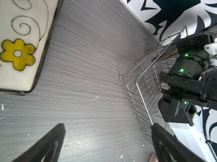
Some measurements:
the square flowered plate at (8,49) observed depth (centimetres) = 14.8
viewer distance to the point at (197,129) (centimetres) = 21.3
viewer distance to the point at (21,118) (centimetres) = 17.6
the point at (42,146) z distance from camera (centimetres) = 6.7
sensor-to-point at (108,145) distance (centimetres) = 30.8
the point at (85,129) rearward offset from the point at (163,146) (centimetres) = 17.5
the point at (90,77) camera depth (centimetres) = 26.1
